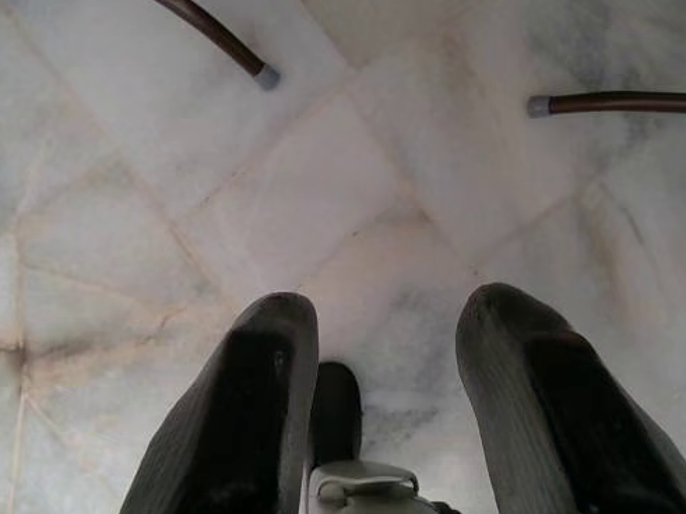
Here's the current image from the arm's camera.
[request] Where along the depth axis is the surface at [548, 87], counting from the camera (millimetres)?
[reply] Maybe 742mm.
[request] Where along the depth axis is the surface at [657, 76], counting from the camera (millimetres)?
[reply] Maybe 779mm.
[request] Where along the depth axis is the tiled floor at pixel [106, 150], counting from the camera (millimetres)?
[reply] Maybe 685mm.
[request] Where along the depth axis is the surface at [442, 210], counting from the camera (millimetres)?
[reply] Maybe 705mm.
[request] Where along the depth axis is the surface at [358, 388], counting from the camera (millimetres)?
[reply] Maybe 672mm.
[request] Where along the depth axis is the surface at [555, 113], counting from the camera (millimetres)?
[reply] Maybe 710mm.
